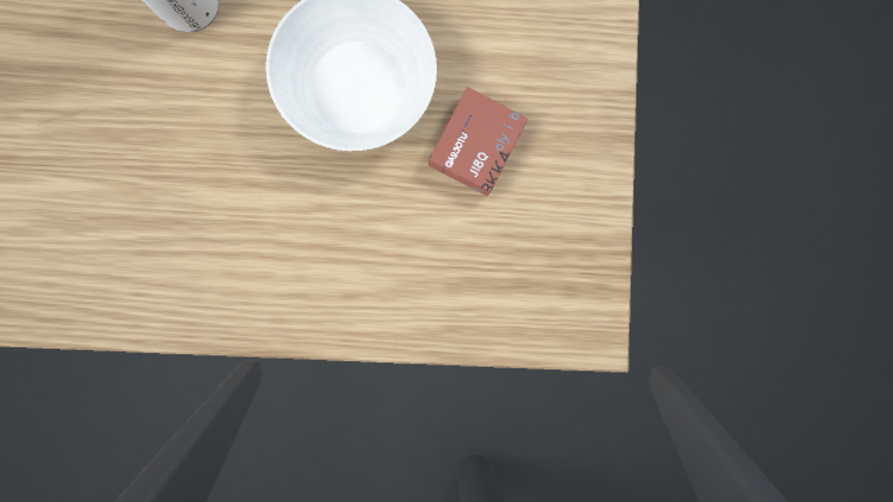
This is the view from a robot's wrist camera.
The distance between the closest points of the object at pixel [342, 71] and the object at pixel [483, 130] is 1.0 in.
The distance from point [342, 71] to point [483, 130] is 5.4 in.
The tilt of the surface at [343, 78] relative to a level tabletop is 0 deg.
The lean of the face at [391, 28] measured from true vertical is 36 deg.
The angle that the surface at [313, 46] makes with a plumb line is 37 deg.
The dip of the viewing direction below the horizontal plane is 86 deg.
